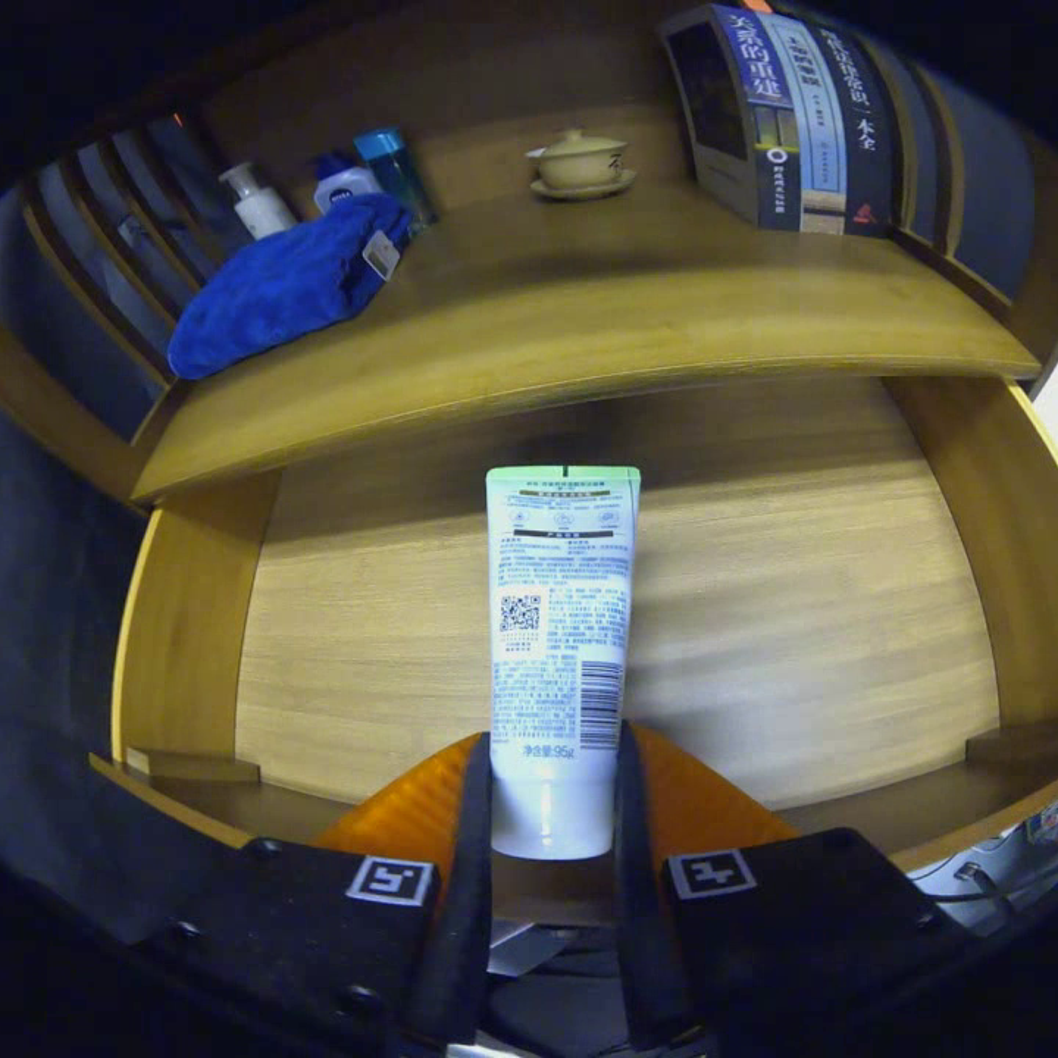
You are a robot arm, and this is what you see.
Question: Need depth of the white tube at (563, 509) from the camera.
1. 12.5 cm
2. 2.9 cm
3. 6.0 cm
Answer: 1

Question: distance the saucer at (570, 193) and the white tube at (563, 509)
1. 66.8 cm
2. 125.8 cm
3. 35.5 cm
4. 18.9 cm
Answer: 3

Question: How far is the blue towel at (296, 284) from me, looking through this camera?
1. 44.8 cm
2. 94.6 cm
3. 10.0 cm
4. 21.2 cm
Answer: 4

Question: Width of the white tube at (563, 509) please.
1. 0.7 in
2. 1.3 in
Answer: 2

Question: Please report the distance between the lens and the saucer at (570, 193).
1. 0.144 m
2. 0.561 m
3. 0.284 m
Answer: 3

